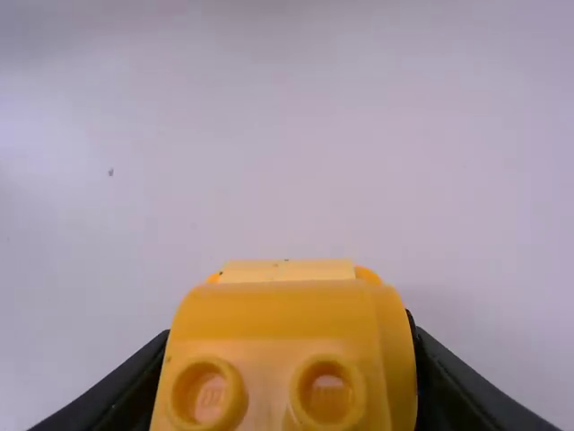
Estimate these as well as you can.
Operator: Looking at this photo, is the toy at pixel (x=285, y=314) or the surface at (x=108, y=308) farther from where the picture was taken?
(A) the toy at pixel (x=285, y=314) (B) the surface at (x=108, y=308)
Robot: B
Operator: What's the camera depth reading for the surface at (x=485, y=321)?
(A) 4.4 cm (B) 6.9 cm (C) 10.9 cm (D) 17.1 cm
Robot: C
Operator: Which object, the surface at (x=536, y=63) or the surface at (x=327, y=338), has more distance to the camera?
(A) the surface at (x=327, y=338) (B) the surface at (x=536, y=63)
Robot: B
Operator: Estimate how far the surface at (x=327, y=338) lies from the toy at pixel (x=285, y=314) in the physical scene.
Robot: 0.9 cm
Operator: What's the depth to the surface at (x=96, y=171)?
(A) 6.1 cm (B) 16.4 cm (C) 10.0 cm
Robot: B
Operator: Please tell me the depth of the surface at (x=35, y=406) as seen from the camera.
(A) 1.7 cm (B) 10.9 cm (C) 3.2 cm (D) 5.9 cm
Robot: B
